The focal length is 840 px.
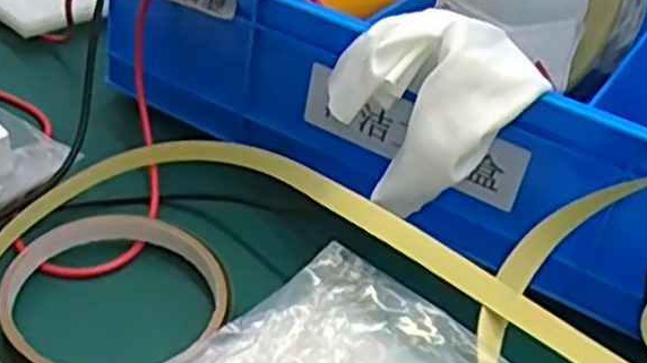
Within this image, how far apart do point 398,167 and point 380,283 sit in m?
0.043

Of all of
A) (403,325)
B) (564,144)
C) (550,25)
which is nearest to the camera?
(403,325)

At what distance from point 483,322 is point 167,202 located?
15.4 cm

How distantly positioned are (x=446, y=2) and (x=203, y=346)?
19.0 cm

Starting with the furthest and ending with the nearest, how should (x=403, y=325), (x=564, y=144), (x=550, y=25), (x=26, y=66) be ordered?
(x=26, y=66) > (x=550, y=25) > (x=564, y=144) > (x=403, y=325)

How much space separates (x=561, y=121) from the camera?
318 mm

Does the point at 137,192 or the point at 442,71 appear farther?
the point at 137,192

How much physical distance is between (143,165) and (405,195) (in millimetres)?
131

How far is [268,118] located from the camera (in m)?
0.395

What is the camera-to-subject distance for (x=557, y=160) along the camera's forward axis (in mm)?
332

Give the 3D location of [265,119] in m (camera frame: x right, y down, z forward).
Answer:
(-0.027, -0.029, 0.396)

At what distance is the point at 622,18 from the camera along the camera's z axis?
389 mm

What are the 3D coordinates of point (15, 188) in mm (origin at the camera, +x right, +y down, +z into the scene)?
(-127, 3, 343)

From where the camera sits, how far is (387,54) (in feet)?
1.035

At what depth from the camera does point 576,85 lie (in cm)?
39.9

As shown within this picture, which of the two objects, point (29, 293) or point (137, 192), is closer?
point (29, 293)

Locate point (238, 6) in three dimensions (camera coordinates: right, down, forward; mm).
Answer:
(-38, -78, 372)

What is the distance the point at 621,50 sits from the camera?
395 millimetres

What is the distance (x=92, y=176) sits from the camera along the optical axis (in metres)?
0.368

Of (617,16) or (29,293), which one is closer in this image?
(29,293)

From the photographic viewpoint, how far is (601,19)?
39.5 cm

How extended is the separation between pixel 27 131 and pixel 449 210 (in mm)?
190

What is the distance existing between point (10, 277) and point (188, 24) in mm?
157
